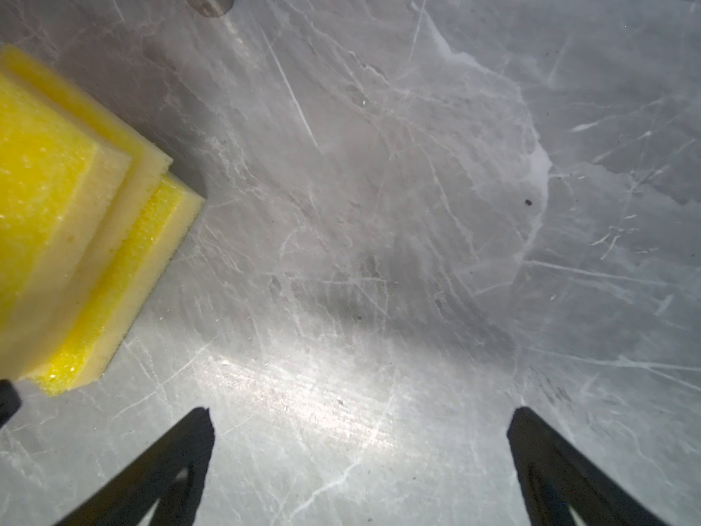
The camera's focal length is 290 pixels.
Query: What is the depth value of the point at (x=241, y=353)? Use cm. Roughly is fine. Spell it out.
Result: sixteen centimetres
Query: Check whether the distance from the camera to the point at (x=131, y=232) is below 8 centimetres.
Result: nope
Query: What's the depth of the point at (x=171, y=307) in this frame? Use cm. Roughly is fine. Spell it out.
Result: seventeen centimetres
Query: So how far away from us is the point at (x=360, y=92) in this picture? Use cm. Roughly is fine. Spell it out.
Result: fifteen centimetres
